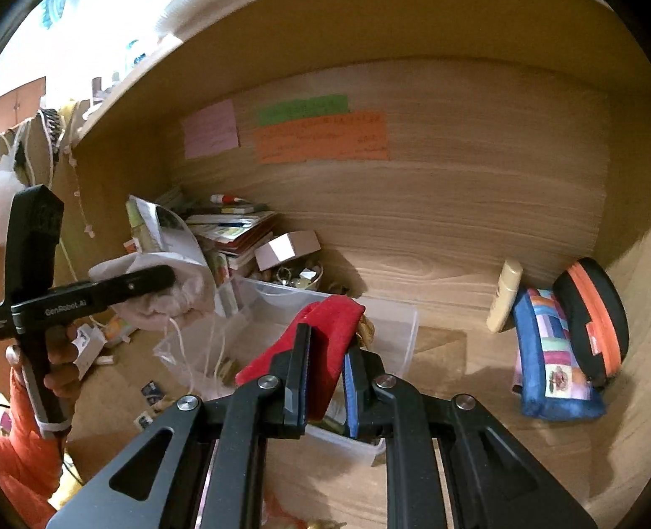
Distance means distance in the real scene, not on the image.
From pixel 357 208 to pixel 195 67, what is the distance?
0.895 feet

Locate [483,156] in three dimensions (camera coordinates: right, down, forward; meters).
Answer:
(0.187, -0.128, 0.247)

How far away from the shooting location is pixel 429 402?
6.8 cm

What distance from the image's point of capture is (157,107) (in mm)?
276

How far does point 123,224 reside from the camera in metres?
0.390

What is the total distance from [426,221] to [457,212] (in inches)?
1.80

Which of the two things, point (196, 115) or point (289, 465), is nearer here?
point (289, 465)

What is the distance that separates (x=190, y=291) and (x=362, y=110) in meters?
0.279

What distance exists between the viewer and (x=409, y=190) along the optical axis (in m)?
0.311

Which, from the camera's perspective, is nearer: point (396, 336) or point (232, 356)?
point (396, 336)

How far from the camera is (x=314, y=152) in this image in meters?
0.336

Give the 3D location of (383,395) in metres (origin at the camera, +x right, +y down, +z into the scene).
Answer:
(0.018, 0.039, 0.069)

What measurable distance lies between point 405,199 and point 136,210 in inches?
16.19

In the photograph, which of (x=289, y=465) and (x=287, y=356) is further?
(x=289, y=465)

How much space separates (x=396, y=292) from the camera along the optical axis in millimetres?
392

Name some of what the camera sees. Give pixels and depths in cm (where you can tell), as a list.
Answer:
- red cloth pouch (331, 321): 11.2 cm
- trinket bowl (299, 277): 37.2 cm
- blue patchwork case (549, 350)
- black-and-orange round case (595, 321)
- pink box (287, 250): 34.6 cm
- bin (398, 325): 27.8 cm

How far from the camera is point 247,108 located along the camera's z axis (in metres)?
0.335

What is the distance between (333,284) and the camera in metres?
0.420
